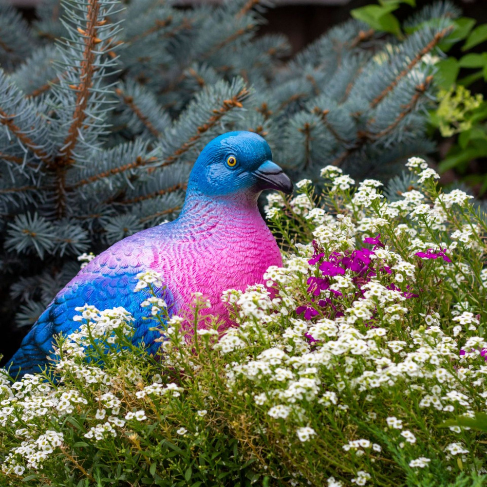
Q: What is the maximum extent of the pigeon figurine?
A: 25.6 cm
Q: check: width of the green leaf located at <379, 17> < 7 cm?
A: yep
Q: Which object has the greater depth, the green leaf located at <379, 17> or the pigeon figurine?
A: the green leaf
